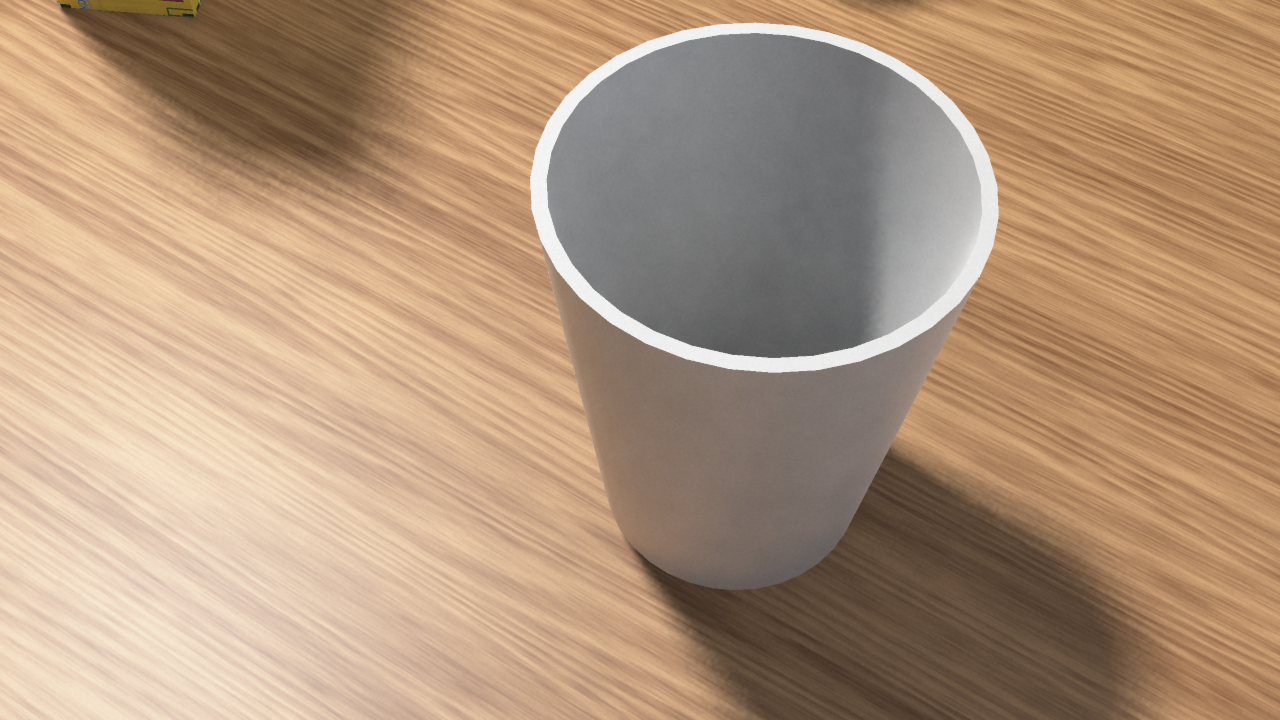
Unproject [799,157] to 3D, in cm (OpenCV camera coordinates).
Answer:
(3.4, -4.3, 32.7)

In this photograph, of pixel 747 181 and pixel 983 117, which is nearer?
pixel 747 181

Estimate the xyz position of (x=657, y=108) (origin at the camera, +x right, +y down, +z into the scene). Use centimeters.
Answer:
(0.4, -5.1, 31.4)

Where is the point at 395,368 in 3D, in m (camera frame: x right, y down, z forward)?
(-0.061, 0.002, 0.385)

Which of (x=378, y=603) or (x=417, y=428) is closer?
(x=378, y=603)

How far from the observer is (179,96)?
1.442ft

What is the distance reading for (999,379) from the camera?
38.5 centimetres

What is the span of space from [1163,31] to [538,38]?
18.6cm

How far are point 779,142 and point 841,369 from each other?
81 millimetres

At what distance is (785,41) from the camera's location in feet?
1.009

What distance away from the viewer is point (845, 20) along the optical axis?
46.1 cm

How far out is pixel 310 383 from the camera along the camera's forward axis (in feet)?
1.253

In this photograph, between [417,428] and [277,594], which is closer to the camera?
[277,594]

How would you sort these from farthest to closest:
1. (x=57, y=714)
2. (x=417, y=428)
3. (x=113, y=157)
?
(x=113, y=157) > (x=417, y=428) > (x=57, y=714)

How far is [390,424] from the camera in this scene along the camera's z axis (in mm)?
375

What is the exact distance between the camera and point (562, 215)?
0.298 metres

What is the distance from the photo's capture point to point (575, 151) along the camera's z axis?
30.0cm

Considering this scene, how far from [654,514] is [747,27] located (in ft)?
0.336

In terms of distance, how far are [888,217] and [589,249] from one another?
6.3 centimetres

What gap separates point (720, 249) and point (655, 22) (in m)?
0.135

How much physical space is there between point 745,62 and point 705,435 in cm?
8.0

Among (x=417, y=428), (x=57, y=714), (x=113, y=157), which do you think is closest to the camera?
(x=57, y=714)

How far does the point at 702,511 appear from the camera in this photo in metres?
0.314
